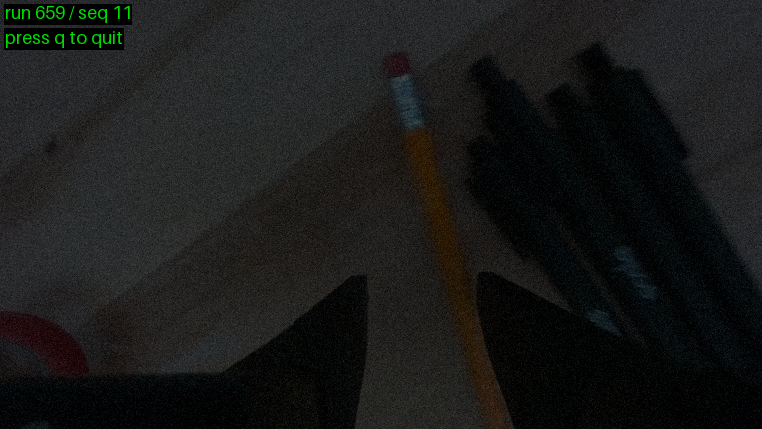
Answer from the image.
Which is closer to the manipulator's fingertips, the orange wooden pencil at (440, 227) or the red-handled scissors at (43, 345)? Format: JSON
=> {"value": "orange wooden pencil"}
